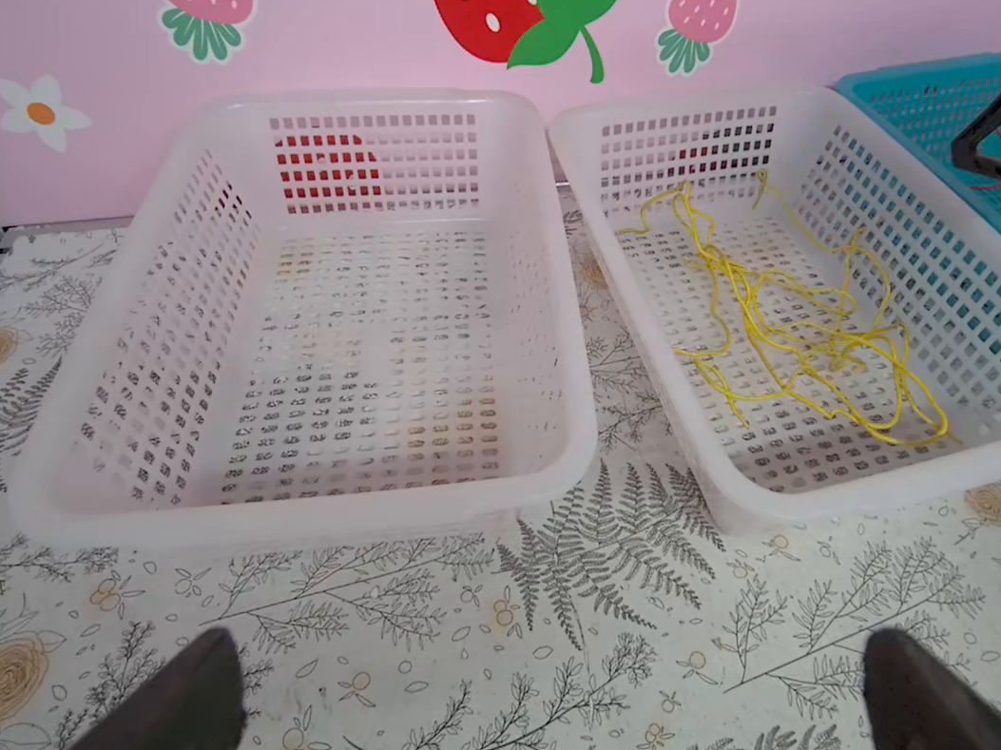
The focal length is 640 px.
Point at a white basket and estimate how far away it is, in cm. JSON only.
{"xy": [328, 375], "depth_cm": 45.1}
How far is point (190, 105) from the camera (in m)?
0.536
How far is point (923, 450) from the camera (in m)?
0.431
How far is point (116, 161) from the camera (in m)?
0.552
